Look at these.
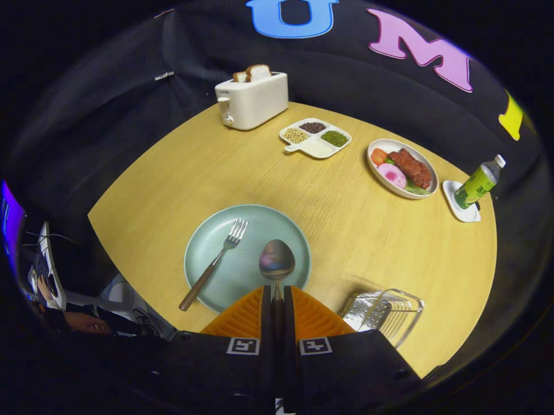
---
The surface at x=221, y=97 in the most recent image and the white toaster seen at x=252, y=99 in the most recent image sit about 0.09 m from each other.
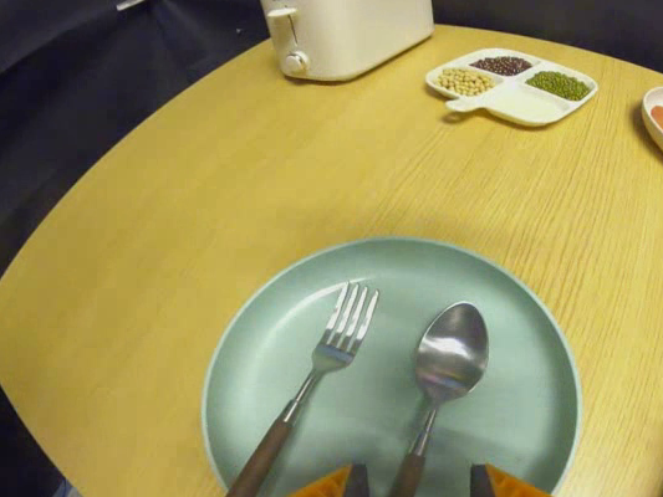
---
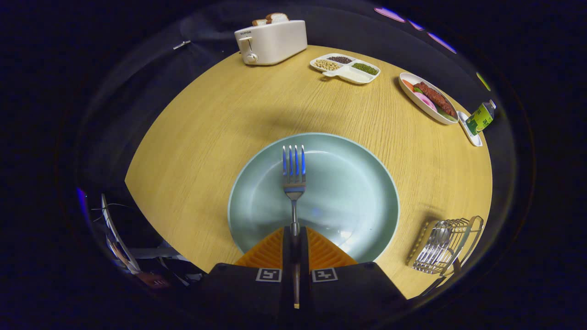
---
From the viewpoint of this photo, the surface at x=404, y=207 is 0.17 m away.
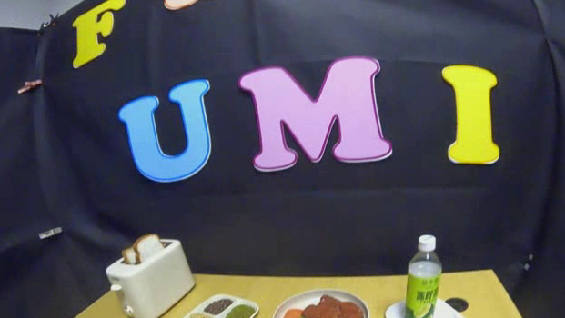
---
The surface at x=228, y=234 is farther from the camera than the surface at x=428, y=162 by 0.16 m.
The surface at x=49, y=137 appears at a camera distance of 0.95 m.
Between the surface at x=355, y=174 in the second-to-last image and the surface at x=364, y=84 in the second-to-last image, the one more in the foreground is the surface at x=355, y=174 in the second-to-last image.
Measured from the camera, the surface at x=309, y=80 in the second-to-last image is 0.27 m away.
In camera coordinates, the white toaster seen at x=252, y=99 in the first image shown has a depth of 0.41 m.
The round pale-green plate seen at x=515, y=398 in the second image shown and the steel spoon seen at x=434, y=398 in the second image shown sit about 0.04 m from each other.
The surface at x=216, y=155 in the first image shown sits 0.45 m from the camera.
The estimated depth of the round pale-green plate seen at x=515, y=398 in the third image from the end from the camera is 0.18 m.
